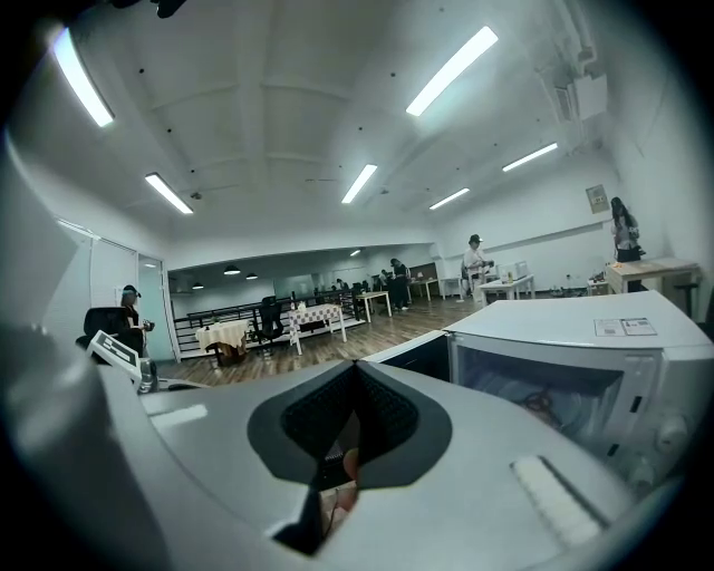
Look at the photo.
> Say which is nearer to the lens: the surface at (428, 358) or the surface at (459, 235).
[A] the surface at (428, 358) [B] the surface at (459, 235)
[A]
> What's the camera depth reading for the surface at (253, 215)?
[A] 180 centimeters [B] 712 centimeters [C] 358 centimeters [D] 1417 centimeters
[C]
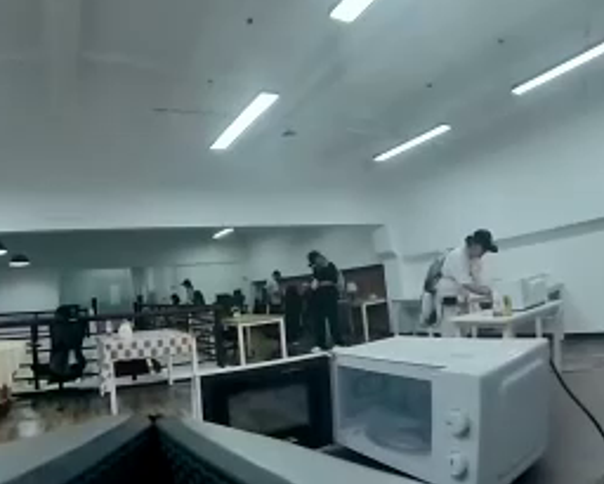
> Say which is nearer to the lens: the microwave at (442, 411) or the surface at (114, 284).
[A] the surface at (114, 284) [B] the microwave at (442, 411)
[B]
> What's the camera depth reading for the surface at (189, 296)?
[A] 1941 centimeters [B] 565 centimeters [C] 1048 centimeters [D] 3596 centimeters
[B]
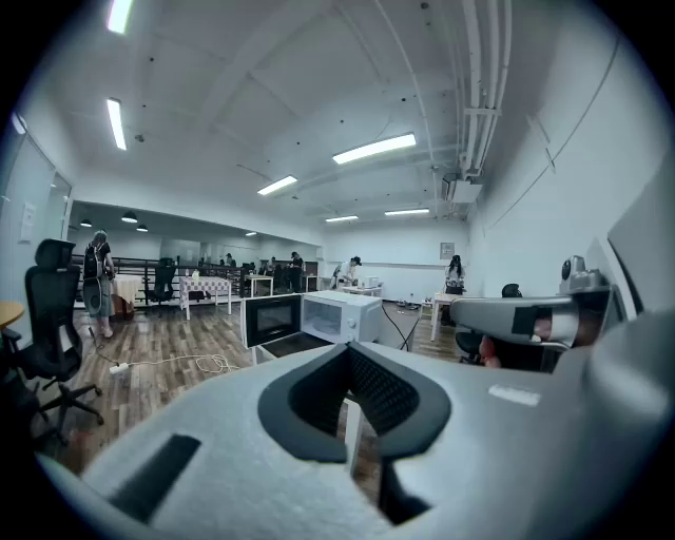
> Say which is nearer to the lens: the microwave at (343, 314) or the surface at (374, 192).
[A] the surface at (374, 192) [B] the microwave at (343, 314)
[B]
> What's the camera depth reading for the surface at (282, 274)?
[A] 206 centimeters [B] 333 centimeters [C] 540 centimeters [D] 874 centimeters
[C]
